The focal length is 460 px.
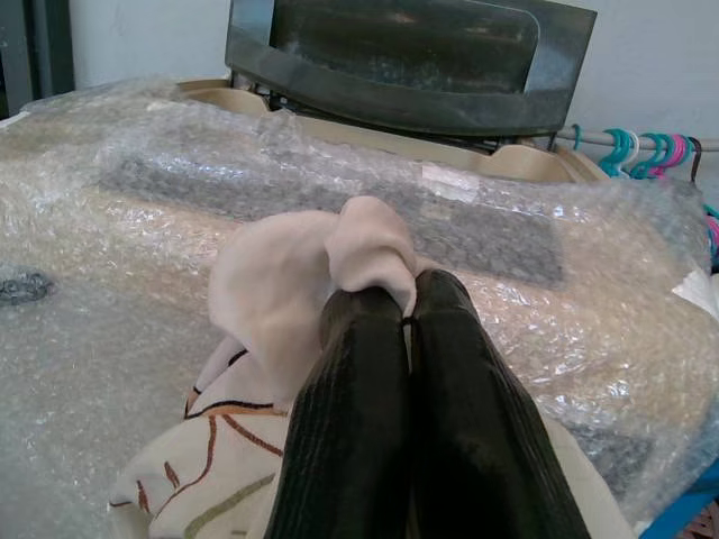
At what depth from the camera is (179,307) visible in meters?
0.25

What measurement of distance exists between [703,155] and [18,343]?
2.494 feet

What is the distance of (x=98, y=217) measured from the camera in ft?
0.82

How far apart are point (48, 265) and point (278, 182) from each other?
0.14 metres

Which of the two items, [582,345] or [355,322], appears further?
[582,345]

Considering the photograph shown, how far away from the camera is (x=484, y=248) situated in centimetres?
25.4

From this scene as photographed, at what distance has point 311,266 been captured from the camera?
0.316ft

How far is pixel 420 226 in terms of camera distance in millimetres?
261

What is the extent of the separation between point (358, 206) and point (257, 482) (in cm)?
6.0

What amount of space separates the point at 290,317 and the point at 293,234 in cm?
1.8

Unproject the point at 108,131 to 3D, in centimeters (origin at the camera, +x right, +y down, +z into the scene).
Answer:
(-15.8, -8.4, 28.6)

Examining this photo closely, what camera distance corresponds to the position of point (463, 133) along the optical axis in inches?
21.13

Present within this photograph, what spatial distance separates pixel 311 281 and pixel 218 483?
0.05 metres

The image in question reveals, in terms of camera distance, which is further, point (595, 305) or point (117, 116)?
point (117, 116)

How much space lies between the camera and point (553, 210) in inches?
10.73

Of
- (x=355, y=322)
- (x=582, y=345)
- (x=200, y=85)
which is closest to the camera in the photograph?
(x=355, y=322)

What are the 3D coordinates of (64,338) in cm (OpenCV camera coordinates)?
(-17.0, 4.3, 26.2)

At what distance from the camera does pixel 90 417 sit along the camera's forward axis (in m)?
0.27

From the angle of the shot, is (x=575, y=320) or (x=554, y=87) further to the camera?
(x=554, y=87)

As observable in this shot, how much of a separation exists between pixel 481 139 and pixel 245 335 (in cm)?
50.6

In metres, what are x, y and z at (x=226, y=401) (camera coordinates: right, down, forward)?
(-0.031, 0.032, 0.105)

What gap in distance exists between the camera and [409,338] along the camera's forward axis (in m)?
0.07

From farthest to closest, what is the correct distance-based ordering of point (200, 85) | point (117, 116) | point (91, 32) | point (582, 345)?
point (91, 32), point (200, 85), point (117, 116), point (582, 345)
